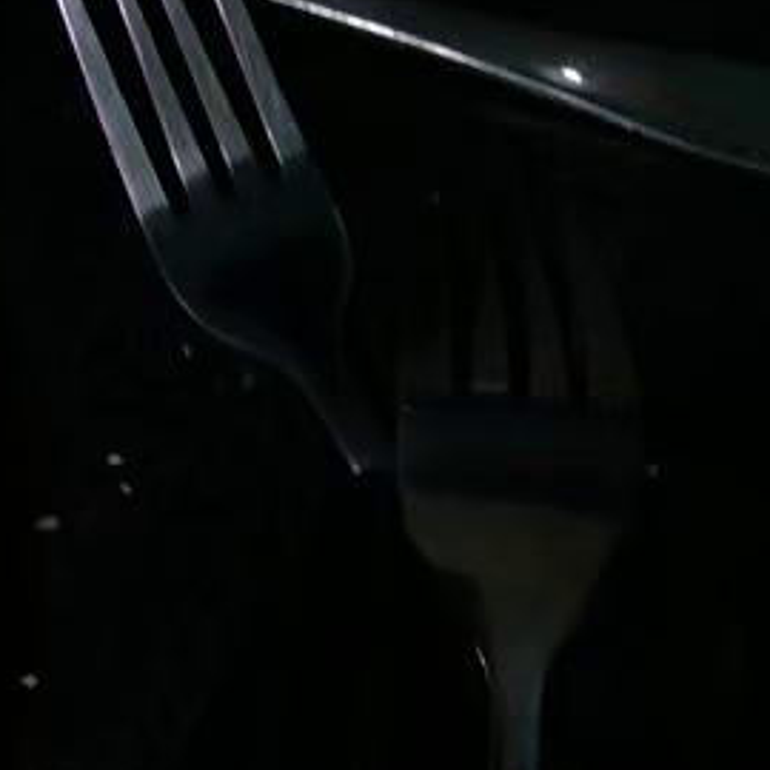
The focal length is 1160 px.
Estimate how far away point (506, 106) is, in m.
0.158
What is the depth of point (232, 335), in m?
0.137
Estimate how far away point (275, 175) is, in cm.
14.6
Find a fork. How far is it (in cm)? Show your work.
Position in the image: (255, 252)
Edge pixels: (135, 207), (301, 131)
Apparent size = √((301 − 135)² + (207 − 131)²) = 183 px
Physical size ≈ 2.3 cm
Distance from the camera = focal length × physical size / apparent size = 1160 × 2.3 / 183 = 14.6 cm
